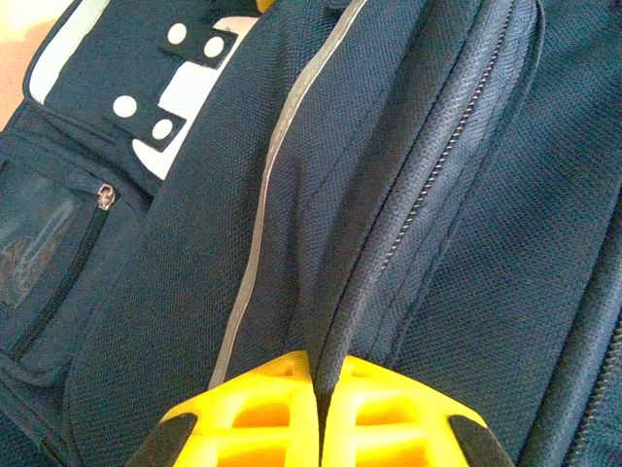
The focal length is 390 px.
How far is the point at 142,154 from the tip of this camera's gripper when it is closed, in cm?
19.1

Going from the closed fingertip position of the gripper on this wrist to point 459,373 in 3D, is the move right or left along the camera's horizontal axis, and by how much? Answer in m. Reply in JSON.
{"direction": "right", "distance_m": 0.052}

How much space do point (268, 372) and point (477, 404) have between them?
0.089 metres

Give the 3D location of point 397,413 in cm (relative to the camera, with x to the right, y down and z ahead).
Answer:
(1.6, 3.3, 7.1)

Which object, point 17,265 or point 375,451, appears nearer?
point 375,451

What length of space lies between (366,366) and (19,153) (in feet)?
0.988

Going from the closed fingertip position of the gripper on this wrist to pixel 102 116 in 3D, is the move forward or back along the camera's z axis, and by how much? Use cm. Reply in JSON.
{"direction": "forward", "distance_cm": 15.7}

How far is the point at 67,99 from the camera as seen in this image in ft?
0.880

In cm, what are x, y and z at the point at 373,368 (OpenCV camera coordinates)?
(1.4, 2.8, 8.2)

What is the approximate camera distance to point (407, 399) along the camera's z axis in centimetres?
7.0

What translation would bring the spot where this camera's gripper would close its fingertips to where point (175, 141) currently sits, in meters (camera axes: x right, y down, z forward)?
(-0.080, -0.090, 0.132)

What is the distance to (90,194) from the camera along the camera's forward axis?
0.239 meters

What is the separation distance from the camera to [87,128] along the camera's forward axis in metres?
0.251

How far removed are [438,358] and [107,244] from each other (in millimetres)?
191

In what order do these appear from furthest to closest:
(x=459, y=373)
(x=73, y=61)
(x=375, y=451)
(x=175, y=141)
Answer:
1. (x=73, y=61)
2. (x=175, y=141)
3. (x=459, y=373)
4. (x=375, y=451)

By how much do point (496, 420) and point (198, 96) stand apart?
8.75 inches

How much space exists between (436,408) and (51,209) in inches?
10.48

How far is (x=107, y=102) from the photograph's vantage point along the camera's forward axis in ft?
0.834

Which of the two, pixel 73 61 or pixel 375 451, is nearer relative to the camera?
pixel 375 451

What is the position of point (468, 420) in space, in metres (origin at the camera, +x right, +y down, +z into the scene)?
(0.026, 0.030, 0.062)

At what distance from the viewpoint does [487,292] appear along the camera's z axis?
0.143 meters

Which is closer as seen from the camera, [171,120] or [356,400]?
[356,400]

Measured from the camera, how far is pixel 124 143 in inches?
9.40

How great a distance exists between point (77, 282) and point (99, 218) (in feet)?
0.132

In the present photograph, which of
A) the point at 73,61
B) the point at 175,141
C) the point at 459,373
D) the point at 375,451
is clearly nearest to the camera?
the point at 375,451

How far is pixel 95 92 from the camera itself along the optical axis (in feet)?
0.859

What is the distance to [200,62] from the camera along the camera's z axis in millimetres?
238
